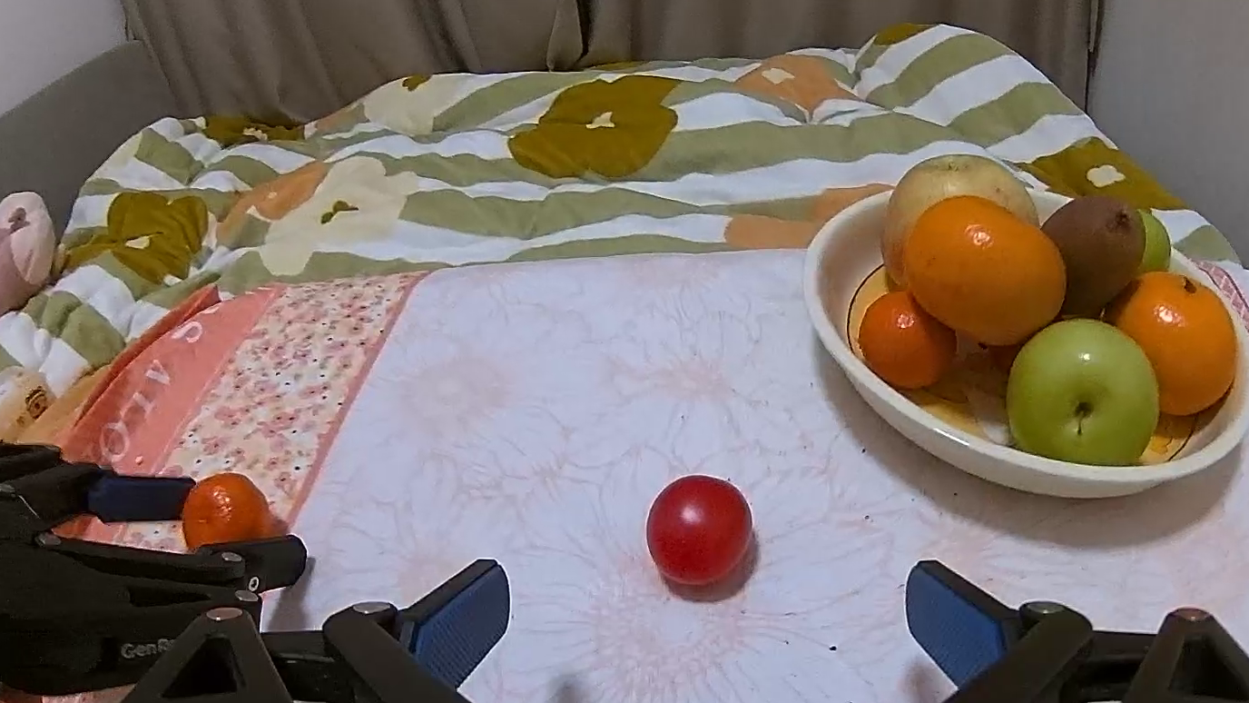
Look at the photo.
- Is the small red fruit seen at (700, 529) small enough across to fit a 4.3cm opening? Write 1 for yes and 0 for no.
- 1
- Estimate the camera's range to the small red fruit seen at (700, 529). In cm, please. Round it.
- Looks like 20cm.
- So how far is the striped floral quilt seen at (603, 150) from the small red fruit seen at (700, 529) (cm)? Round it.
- Looks like 78cm.
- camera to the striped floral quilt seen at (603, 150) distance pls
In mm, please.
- Around 863mm.
